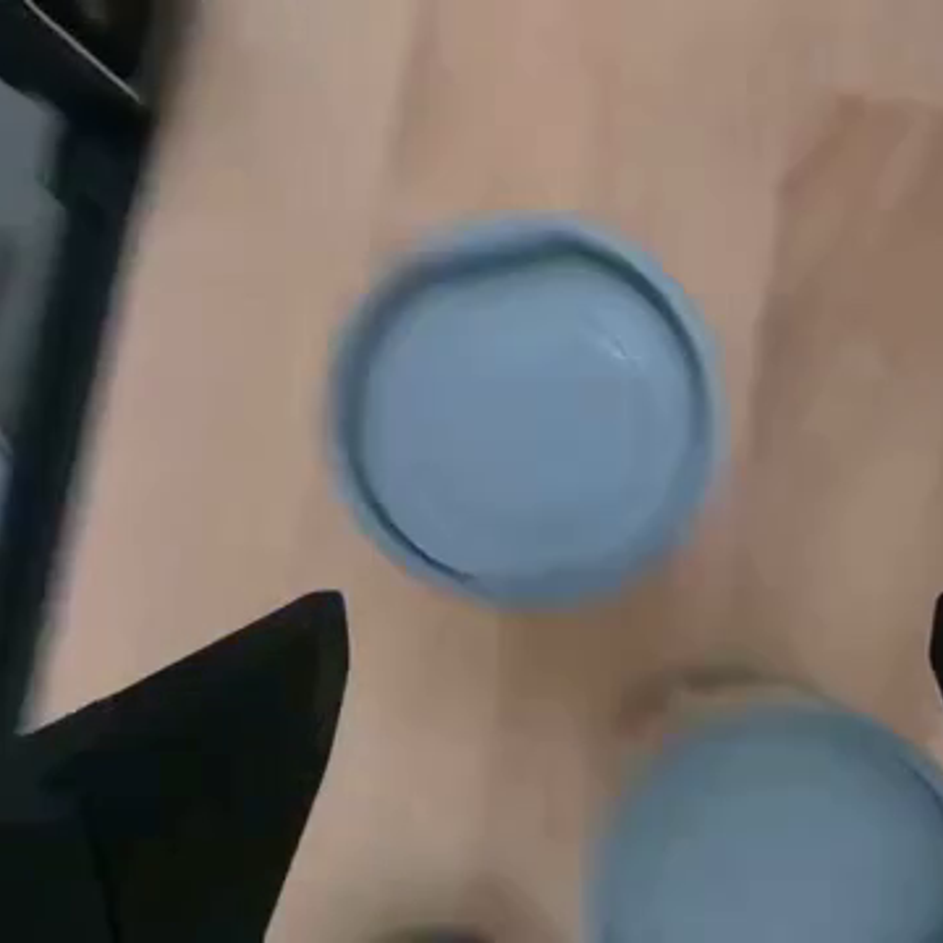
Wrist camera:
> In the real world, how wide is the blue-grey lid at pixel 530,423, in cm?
6.1
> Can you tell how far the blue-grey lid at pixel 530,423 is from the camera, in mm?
138
